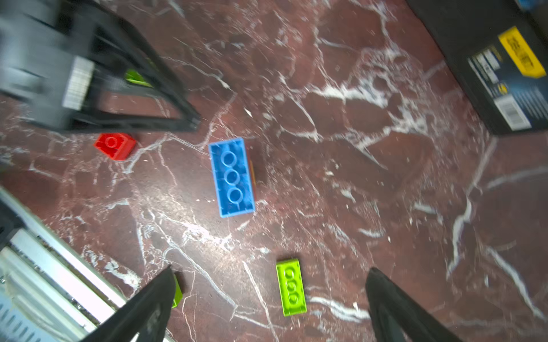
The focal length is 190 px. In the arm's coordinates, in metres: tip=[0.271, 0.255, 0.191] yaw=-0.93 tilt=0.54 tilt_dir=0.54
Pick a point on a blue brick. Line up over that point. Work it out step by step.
Blue brick: pixel (231, 169)
Going straight down, the gripper lands at: (262, 215)
Offset right in the image ~ -0.032 m
Offset up in the image ~ 0.055 m
Image right, in the arm's axes = (cos(yaw), sin(yaw)) = (cos(-0.93), sin(-0.93)) = (0.598, -0.802)
Image up, in the arm's axes = (-sin(yaw), cos(yaw)) = (0.802, 0.598)
Move = offset right * image right + offset up * image up = -0.032 * (0.598, -0.802) + 0.055 * (0.802, 0.598) = (0.025, 0.059) m
New position = tip + move = (0.271, 0.255) + (0.025, 0.059) = (0.296, 0.314) m
Distance to move = sqrt(0.025**2 + 0.059**2) = 0.064 m
Lined up before the move (within 0.02 m)? 0.064 >= 0.02, so no
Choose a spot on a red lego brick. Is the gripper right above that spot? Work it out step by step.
Red lego brick: pixel (115, 144)
Going straight down, the gripper lands at: (262, 215)
Offset right in the image ~ -0.194 m
Offset up in the image ~ 0.089 m
Image right, in the arm's axes = (cos(yaw), sin(yaw)) = (cos(-0.93), sin(-0.93)) = (0.598, -0.802)
Image up, in the arm's axes = (-sin(yaw), cos(yaw)) = (0.802, 0.598)
Move = offset right * image right + offset up * image up = -0.194 * (0.598, -0.802) + 0.089 * (0.802, 0.598) = (-0.045, 0.209) m
New position = tip + move = (0.271, 0.255) + (-0.045, 0.209) = (0.226, 0.464) m
Distance to move = sqrt((-0.045)**2 + 0.209**2) = 0.214 m
Lined up (within 0.02 m)? 0.214 >= 0.02, so no
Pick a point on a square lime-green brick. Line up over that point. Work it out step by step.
Square lime-green brick: pixel (288, 268)
Going straight down, the gripper lands at: (262, 215)
Offset right in the image ~ 0.035 m
Offset up in the image ~ -0.066 m
Image right, in the arm's axes = (cos(yaw), sin(yaw)) = (cos(-0.93), sin(-0.93)) = (0.598, -0.802)
Image up, in the arm's axes = (-sin(yaw), cos(yaw)) = (0.802, 0.598)
Move = offset right * image right + offset up * image up = 0.035 * (0.598, -0.802) + (-0.066) * (0.802, 0.598) = (-0.032, -0.068) m
New position = tip + move = (0.271, 0.255) + (-0.032, -0.068) = (0.239, 0.187) m
Distance to move = sqrt((-0.032)**2 + (-0.068)**2) = 0.075 m
Lined up before the move (within 0.02 m)? 0.075 >= 0.02, so no
